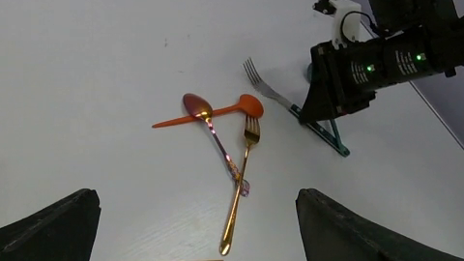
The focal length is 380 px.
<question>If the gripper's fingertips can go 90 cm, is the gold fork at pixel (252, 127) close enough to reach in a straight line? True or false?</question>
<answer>True</answer>
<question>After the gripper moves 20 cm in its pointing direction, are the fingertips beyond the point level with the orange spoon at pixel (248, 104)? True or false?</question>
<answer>False</answer>
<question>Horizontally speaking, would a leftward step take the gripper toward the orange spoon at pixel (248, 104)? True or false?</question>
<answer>False</answer>
